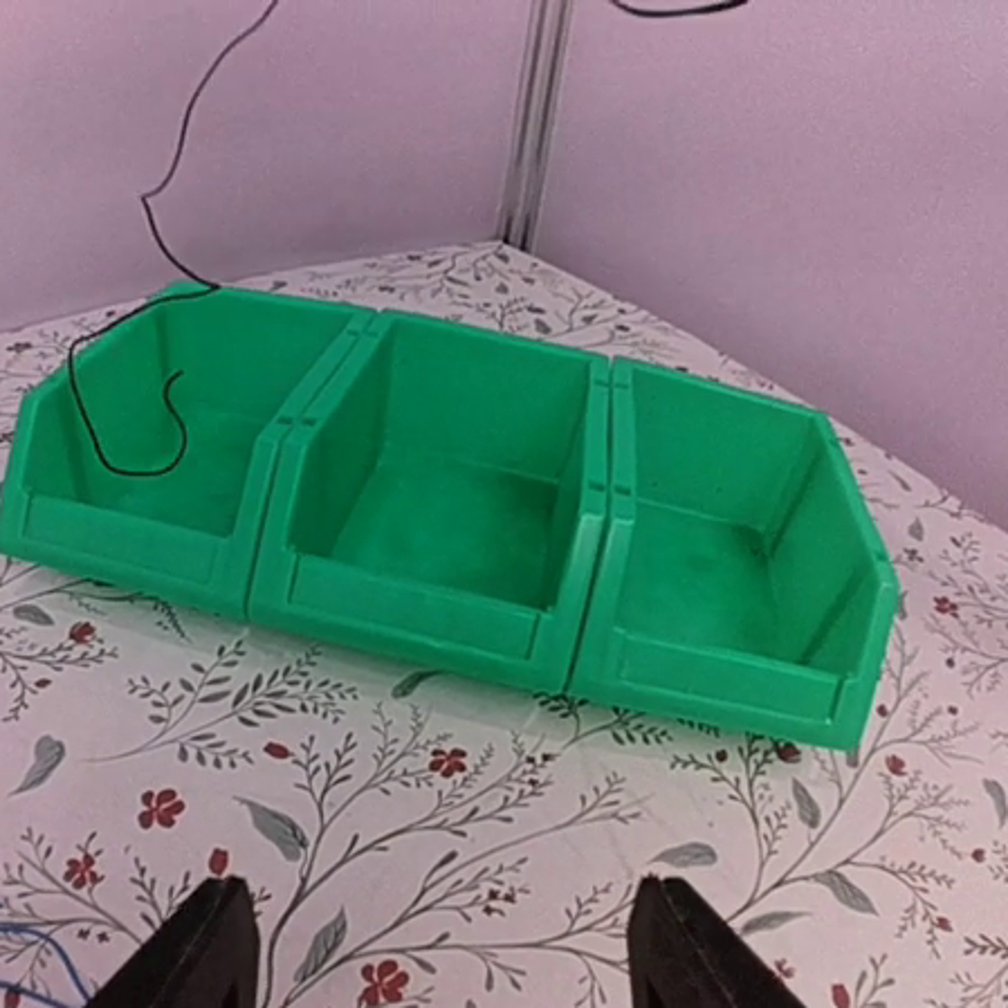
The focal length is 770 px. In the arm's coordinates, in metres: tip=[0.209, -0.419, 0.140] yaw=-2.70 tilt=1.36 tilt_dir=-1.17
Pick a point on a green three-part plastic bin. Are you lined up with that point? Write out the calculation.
Green three-part plastic bin: at (405, 611)
Going straight down, the gripper lands: below the picture
Offset right in the picture ≈ 0.000 m
Offset up in the picture ≈ 0.155 m
Picture right, in the arm's axes = (cos(yaw), sin(yaw)) = (cos(-2.70), sin(-2.70)) = (-0.904, -0.427)
Picture up, in the arm's axes = (-sin(yaw), cos(yaw)) = (0.427, -0.904)
Move = offset right × picture right + offset up × picture up = 0.000 × (-0.904, -0.427) + 0.155 × (0.427, -0.904) = (0.066, -0.140) m
Goal = tip + move = (0.209, -0.419) + (0.066, -0.140) = (0.275, -0.559) m
Distance to move = √(0.066² + (-0.140)²) = 0.155 m
Lined up (within 0.02 m)? 0.155 ≥ 0.02, so no
